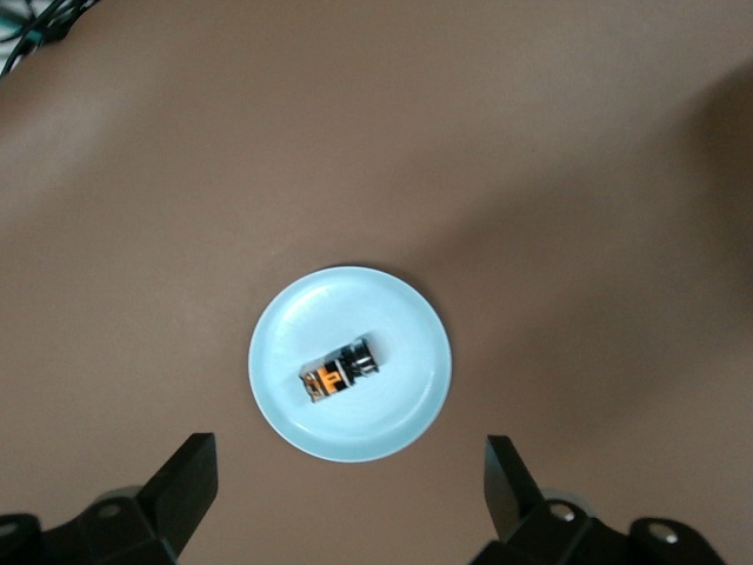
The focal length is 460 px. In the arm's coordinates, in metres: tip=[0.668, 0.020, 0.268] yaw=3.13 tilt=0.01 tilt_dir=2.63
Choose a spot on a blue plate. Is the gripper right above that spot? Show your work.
Blue plate: pixel (338, 305)
Going straight down, the gripper lands at: (367, 329)
Error right in the image ≈ -0.026 m
Error up in the image ≈ 0.024 m
Image right, in the arm's axes = (cos(yaw), sin(yaw)) = (cos(3.13), sin(3.13)) = (-1.000, 0.012)
Image up, in the arm's axes = (-sin(yaw), cos(yaw)) = (-0.012, -1.000)
Move = error right × image right + error up × image up = -0.026 × (-1.000, 0.012) + 0.024 × (-0.012, -1.000) = (0.026, -0.024) m
New position = tip + move = (0.668, 0.020) + (0.026, -0.024) = (0.694, -0.004) m
Distance to move = √(0.026² + (-0.024)²) = 0.035 m
Lined up (within 0.02 m)? 0.035 ≥ 0.02, so no
